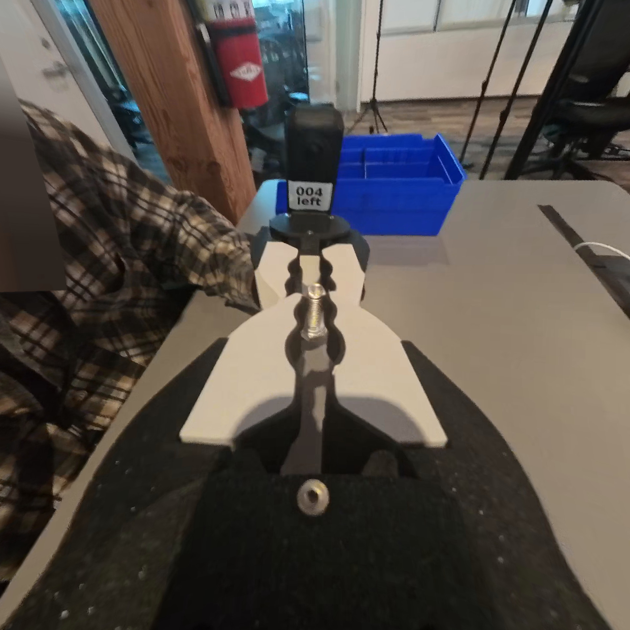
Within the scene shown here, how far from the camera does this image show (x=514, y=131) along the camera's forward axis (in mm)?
2975

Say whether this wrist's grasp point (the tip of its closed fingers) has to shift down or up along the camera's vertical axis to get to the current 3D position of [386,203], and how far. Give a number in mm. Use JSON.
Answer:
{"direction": "up", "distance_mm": 169}

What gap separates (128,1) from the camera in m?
0.481

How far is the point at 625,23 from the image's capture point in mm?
1620

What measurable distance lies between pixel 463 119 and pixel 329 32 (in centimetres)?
204.0

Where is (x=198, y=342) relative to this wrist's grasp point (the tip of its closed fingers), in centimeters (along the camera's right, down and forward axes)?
(-15.3, 4.5, 20.3)

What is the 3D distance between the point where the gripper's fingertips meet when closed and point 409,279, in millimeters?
297

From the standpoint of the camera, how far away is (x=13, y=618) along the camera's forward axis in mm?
39

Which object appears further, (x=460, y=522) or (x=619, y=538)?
(x=619, y=538)

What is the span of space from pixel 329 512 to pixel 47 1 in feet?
8.545

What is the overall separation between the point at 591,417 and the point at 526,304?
0.151 metres

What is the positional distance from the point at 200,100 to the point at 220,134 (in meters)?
0.078

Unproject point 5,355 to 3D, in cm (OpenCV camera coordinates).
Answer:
(-26.6, 3.5, 22.7)

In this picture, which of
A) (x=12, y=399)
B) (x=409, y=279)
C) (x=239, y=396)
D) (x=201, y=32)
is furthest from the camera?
(x=201, y=32)

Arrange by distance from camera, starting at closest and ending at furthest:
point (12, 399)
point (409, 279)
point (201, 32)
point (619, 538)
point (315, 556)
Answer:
point (315, 556)
point (619, 538)
point (12, 399)
point (409, 279)
point (201, 32)

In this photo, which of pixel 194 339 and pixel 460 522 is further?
pixel 194 339

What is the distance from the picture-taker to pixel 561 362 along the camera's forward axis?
295 millimetres

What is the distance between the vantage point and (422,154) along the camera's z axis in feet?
1.753

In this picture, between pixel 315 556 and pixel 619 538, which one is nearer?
pixel 315 556

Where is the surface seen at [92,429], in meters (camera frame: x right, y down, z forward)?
(-0.237, 0.122, 0.281)

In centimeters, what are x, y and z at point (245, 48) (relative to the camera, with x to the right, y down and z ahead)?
(-14.3, -54.7, 54.3)

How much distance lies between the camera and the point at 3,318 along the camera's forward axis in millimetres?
226

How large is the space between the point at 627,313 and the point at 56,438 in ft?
2.161

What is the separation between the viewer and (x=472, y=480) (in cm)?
5.6

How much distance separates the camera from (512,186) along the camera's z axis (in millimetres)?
571

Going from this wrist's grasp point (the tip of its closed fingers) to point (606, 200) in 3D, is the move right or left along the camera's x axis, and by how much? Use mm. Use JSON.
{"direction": "right", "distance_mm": 560}

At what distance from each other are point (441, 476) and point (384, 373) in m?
0.030
